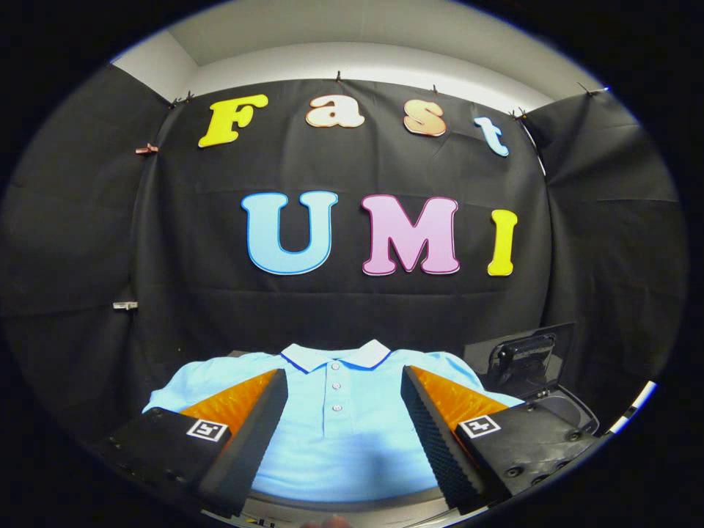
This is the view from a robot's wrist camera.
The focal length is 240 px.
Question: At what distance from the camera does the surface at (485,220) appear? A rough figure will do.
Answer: 85 cm

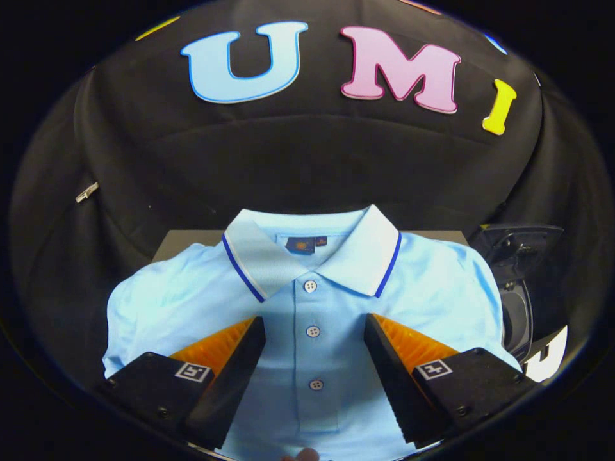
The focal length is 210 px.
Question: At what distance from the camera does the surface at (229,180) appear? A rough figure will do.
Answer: 63 cm

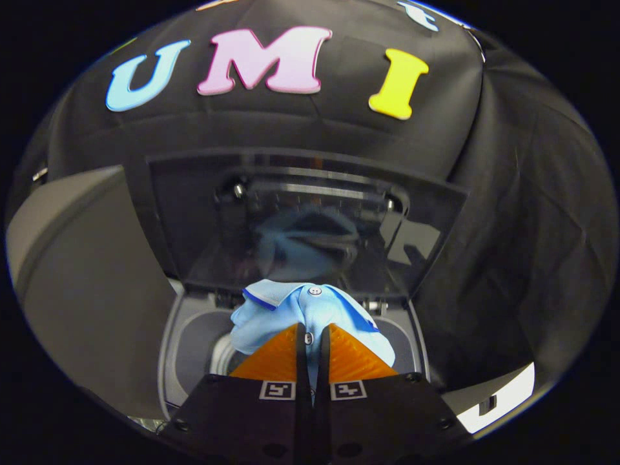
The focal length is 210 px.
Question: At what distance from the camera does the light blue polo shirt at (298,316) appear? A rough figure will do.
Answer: 14 cm

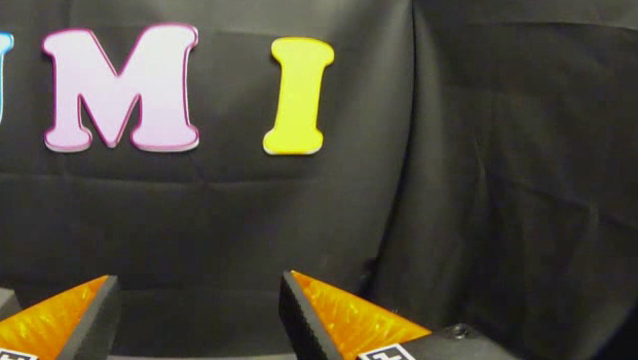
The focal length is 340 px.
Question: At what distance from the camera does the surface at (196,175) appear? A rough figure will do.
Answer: 71 cm

